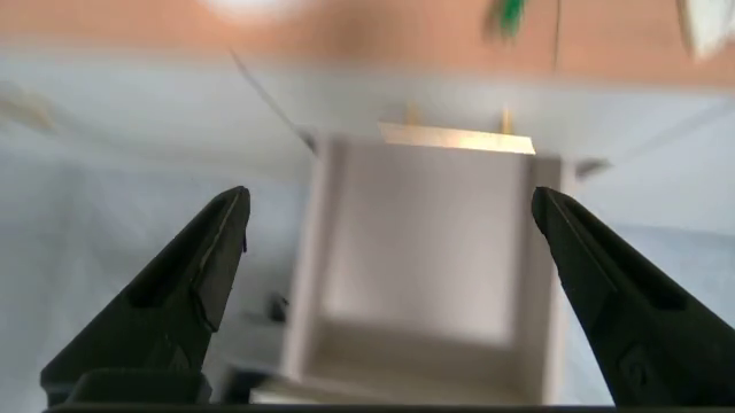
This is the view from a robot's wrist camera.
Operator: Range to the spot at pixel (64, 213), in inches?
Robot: Estimated at 42.3in.
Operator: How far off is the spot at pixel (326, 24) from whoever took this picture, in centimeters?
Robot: About 25.8cm.
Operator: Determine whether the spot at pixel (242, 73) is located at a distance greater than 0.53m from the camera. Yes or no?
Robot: No
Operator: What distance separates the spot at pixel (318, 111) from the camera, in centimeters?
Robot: 38.3cm or so.
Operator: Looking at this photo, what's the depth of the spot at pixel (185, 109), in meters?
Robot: The depth is 0.432m.
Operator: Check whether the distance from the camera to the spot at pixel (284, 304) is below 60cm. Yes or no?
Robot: No
